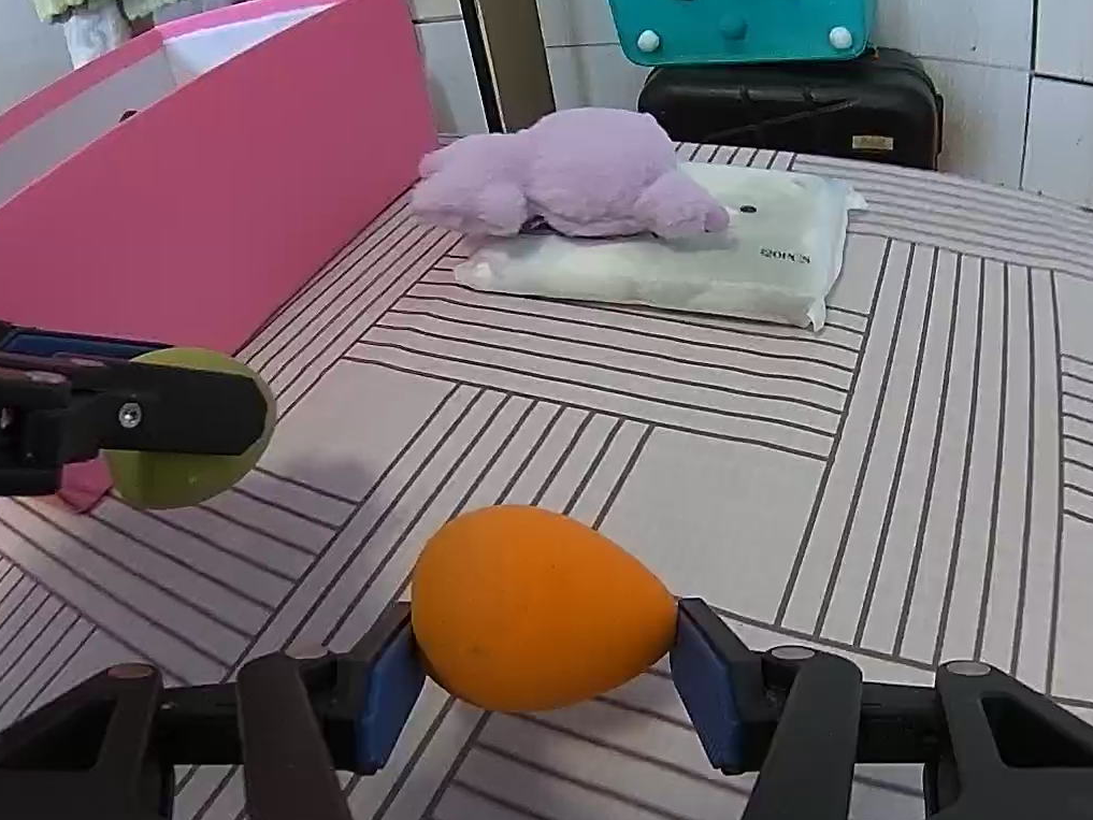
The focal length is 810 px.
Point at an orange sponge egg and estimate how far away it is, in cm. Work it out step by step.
Pixel: (532, 609)
Endpoints: (411, 608), (675, 608)
Apparent size = 675 - 411 = 264 px
True size: about 4.6 cm
Distance = focal length * true size / apparent size = 810 * 4.6 / 264 = 14.1 cm
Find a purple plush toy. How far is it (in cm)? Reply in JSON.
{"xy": [592, 173], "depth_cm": 27.5}
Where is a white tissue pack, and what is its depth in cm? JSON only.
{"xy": [771, 265], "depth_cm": 26.5}
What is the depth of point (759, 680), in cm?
9.9
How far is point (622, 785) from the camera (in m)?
0.160
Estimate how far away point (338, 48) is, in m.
0.327
